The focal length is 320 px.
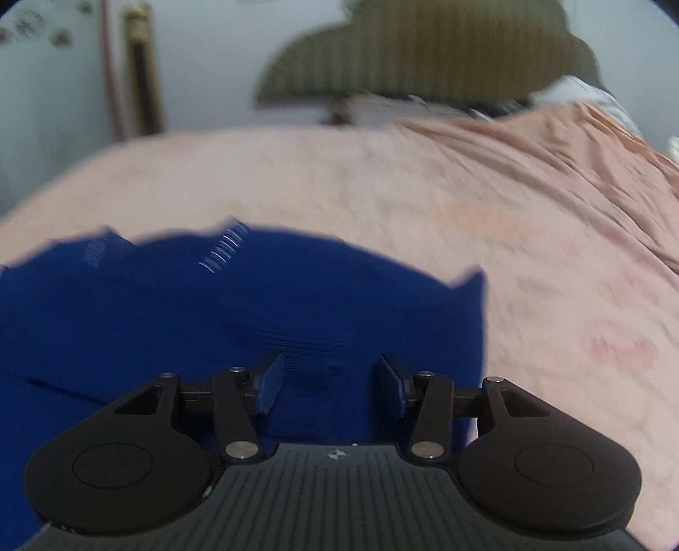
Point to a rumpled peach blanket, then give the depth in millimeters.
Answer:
[573,161], 412 millimeters

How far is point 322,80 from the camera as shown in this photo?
45.83 inches

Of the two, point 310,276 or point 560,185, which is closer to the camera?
point 310,276

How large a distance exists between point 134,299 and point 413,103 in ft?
4.224

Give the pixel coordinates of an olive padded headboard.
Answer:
(425,51)

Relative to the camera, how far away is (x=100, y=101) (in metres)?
1.008

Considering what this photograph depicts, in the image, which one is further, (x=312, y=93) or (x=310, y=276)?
(x=312, y=93)

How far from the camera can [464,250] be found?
0.254m

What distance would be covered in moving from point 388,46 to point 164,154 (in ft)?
3.588

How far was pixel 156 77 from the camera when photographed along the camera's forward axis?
0.929 m

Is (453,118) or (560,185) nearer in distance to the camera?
(560,185)

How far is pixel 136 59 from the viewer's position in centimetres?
81.9

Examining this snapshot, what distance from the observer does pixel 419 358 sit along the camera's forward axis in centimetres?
16.2

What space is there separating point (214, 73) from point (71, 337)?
1.436 meters

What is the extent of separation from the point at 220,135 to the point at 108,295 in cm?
51.8

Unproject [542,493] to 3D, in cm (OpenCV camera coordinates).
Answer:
(3.7, 3.8, 3.9)

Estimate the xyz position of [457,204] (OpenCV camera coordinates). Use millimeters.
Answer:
(131, -87, 319)

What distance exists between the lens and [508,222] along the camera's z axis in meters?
0.291

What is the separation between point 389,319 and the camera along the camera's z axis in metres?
0.187
